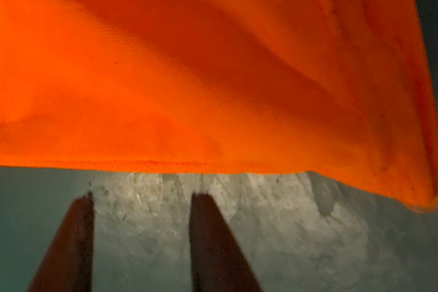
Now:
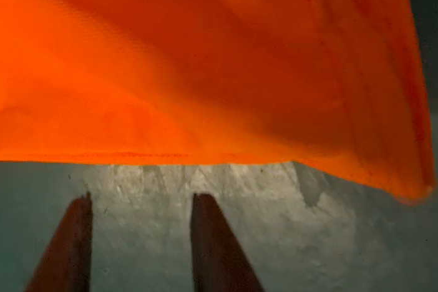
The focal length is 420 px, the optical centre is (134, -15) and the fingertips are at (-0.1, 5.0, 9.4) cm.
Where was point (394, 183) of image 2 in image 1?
[405, 191]
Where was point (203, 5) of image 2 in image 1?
[223, 22]
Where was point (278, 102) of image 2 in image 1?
[295, 114]
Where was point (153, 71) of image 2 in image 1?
[176, 83]
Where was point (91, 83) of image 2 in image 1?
[116, 94]
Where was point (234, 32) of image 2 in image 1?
[254, 47]
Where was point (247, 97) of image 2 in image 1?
[266, 108]
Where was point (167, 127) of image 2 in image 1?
[188, 136]
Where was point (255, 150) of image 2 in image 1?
[272, 160]
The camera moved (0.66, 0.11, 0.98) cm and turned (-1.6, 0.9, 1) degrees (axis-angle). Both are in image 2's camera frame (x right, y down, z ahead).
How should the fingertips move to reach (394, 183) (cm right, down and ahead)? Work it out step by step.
Same point in image 1: (405, 191)
Lens distortion: small, but non-square pixels can throw off triangulation
Depth by eye ≈ 10.2 cm
Right of the camera ≈ 6.3 cm
Down from the camera ≈ 4.5 cm
Offset = (right, down, depth) - fingertips = (6.3, 4.5, 10.2) - (-0.1, 5.0, 9.4) = (6.4, -0.5, 0.8) cm
Between the fingers? no
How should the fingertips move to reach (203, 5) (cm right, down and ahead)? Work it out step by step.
Same point in image 1: (223, 22)
Lens distortion: small, but non-square pixels can throw off triangulation
Depth by eye ≈ 13.8 cm
Right of the camera = (x - centre x) × depth / focal length = (203 - 134) × 13.8 / 420 = 2.3 cm
Down from the camera = (y - centre y) × depth / focal length = (5 - (-15)) × 13.8 / 420 = 0.7 cm
Offset = (right, down, depth) - fingertips = (2.3, 0.7, 13.8) - (-0.1, 5.0, 9.4) = (2.4, -4.3, 4.4) cm
Between the fingers? no
